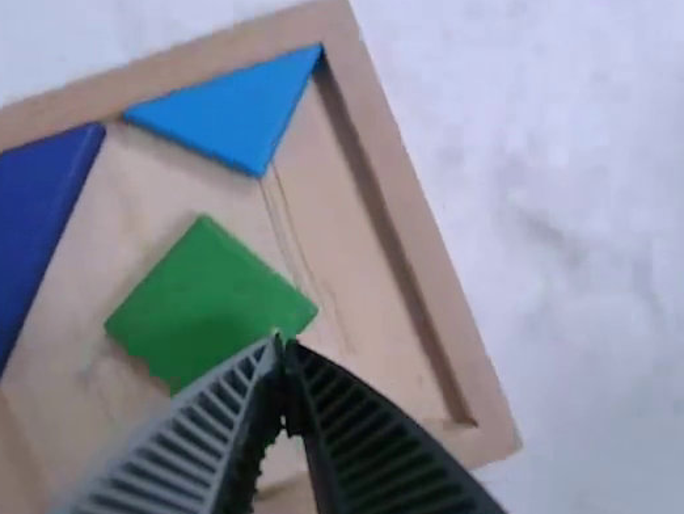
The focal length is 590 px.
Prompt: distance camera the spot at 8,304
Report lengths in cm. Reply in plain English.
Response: I'd say 13.4 centimetres.

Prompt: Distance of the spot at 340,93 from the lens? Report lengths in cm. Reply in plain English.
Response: I'd say 14.3 centimetres.

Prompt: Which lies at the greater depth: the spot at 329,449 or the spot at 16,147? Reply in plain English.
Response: My answer is the spot at 16,147.

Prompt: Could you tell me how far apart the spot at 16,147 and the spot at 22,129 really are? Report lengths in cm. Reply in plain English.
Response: Estimated: 0.4 centimetres.

